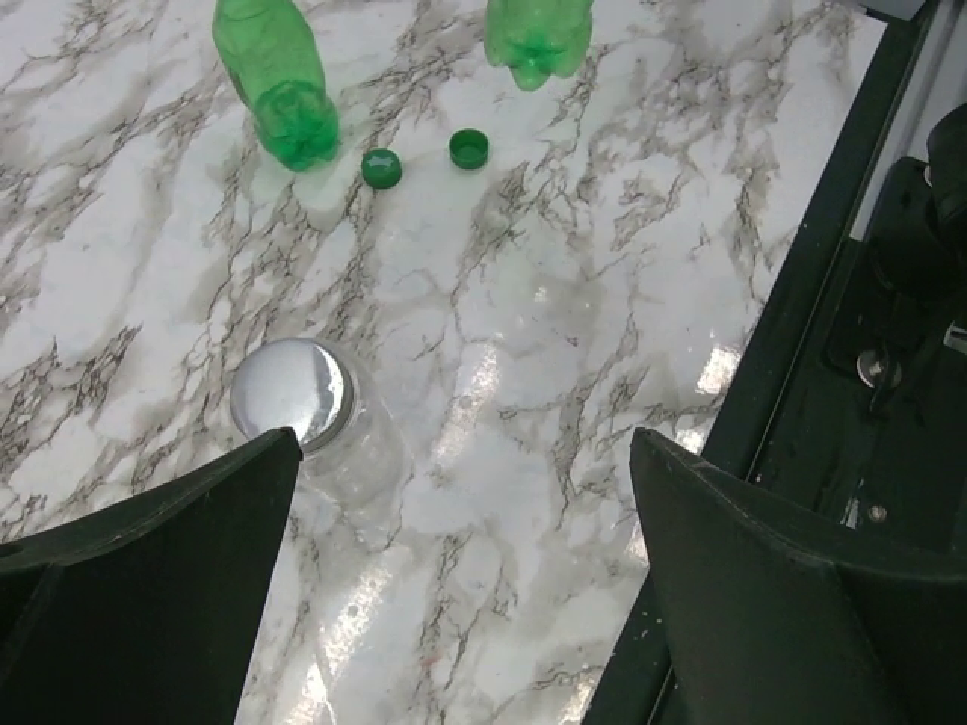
Treating the picture as a map oriented with south at the top, which is further south: the green bottle at [263, 38] or the dark green cap at [381, 165]?
The green bottle

Swinging the camera left or right: which one points it more at the green bottle at [263, 38]?
Left

